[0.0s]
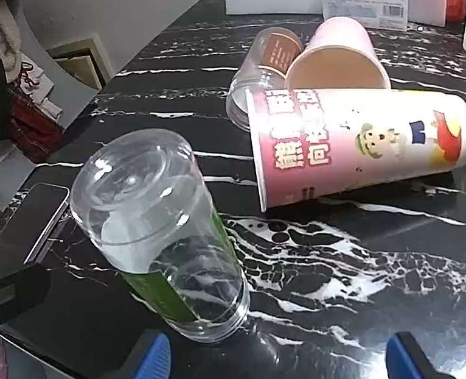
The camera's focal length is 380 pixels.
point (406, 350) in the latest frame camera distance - 3.6 in
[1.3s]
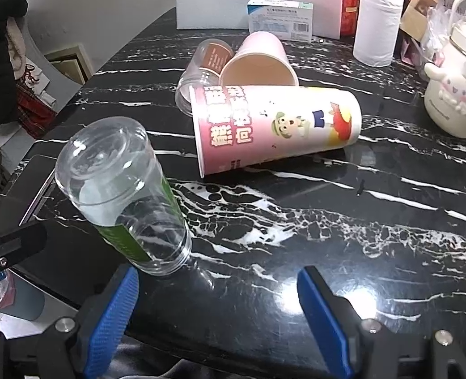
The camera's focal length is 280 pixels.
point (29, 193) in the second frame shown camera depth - 11.3 in
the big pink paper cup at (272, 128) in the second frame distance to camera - 9.1 in
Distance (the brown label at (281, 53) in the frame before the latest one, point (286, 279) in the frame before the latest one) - 8.7 in
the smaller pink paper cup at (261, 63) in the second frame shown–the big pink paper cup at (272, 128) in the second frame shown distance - 3.6 in
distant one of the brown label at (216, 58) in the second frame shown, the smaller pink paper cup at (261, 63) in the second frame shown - the brown label
